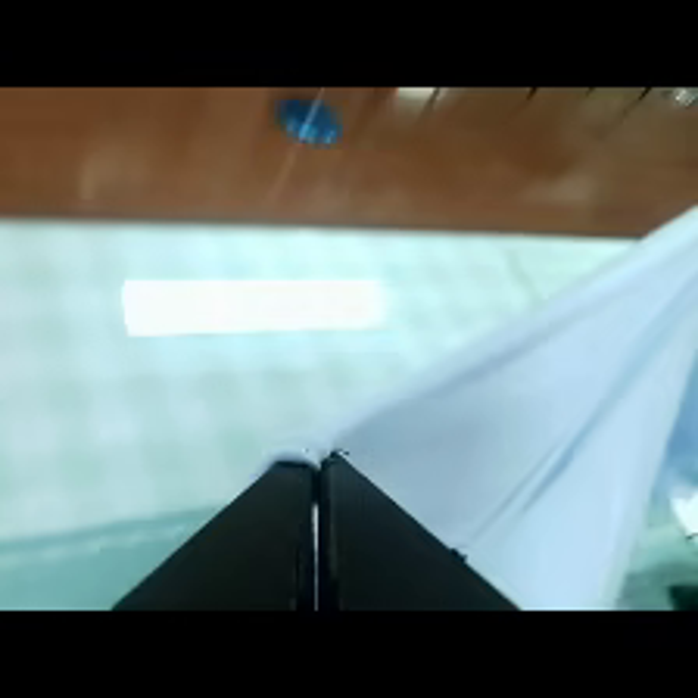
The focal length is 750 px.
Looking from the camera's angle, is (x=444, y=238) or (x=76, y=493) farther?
(x=444, y=238)

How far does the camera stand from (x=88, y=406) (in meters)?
0.707

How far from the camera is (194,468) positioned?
712mm

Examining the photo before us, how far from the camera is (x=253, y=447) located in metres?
0.754

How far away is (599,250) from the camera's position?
1.253 metres

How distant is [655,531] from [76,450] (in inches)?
27.24

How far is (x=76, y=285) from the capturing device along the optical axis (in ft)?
2.568

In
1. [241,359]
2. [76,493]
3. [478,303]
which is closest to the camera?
[76,493]

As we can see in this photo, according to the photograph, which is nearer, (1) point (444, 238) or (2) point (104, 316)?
(2) point (104, 316)

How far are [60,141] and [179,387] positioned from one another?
1.213 feet

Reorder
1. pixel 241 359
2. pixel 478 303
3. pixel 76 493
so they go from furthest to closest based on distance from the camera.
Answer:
pixel 478 303
pixel 241 359
pixel 76 493

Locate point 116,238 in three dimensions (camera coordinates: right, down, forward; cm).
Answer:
(-23.4, -13.8, 84.1)

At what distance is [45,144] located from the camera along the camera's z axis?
89.2cm

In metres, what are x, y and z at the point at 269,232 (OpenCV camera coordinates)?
(-0.070, -0.164, 0.950)

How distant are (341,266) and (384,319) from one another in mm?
92

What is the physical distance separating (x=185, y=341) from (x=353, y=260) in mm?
285

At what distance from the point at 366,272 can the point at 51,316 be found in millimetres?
405

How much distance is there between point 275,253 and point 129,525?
40.6cm

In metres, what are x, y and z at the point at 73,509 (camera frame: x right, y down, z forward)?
(-0.216, 0.127, 0.641)

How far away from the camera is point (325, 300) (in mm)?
917

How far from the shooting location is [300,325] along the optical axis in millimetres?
876

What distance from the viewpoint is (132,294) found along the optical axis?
80.4cm
